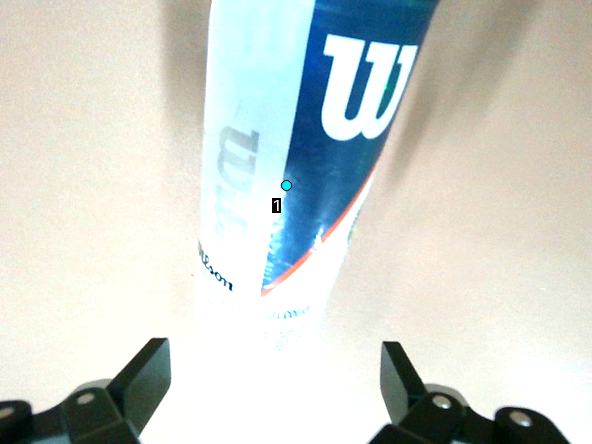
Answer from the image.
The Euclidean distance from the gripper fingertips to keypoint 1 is 86mm.
